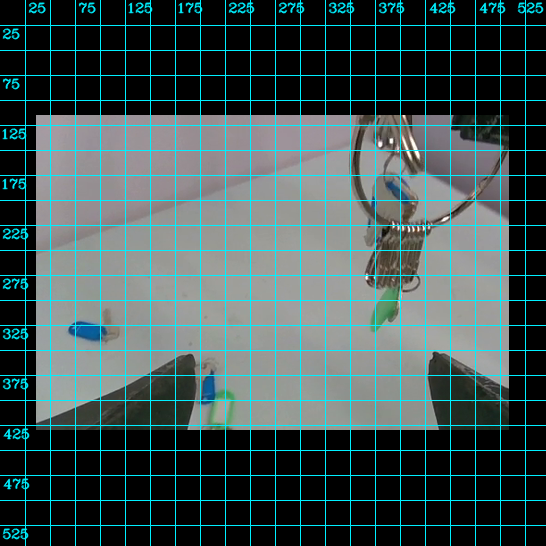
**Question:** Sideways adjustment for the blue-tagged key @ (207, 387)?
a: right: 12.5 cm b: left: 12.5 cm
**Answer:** b

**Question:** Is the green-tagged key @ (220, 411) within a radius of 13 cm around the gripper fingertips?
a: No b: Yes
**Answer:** a

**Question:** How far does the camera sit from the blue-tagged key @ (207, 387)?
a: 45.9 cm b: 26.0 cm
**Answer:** a

